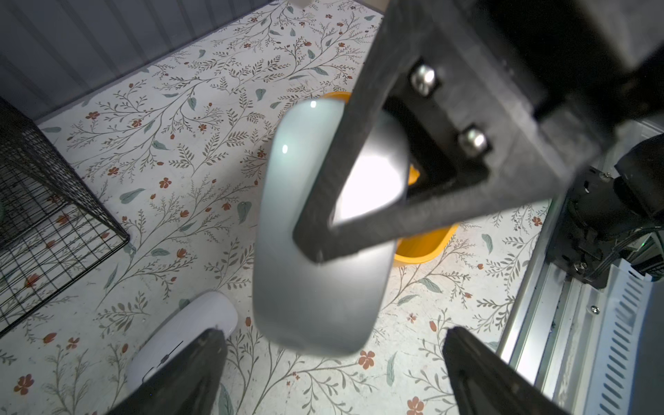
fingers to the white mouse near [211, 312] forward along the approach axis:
12 centimeters
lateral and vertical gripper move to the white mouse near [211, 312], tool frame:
left: 13 centimeters, then down: 12 centimeters
